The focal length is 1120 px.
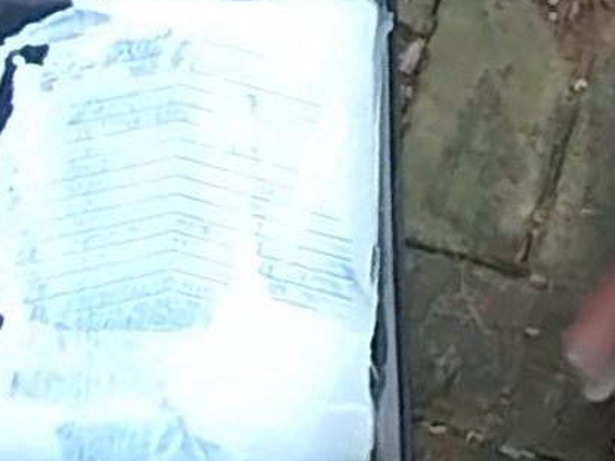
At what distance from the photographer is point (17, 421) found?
0.69m

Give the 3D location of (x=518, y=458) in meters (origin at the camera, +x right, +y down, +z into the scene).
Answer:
(0.130, 0.141, 0.685)

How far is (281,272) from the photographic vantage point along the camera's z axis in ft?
2.31

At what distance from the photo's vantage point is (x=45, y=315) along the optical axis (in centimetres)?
68.4

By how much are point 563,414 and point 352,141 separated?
0.22 metres

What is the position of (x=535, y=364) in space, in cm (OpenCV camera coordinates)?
(14.5, 8.5, 70.3)

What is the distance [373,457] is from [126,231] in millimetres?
208

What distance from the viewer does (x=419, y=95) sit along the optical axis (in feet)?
2.52

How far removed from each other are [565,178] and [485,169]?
0.05 meters

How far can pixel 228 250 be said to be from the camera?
70.8cm

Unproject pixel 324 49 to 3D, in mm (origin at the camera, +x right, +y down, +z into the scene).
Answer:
(12, -120, 745)

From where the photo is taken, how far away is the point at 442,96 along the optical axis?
76.9cm

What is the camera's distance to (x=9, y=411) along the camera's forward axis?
0.69m

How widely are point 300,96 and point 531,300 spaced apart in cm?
20.1

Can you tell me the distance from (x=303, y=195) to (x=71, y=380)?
0.18 meters

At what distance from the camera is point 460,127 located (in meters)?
0.76

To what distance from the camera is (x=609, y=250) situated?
72.6cm

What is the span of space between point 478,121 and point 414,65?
0.198 ft
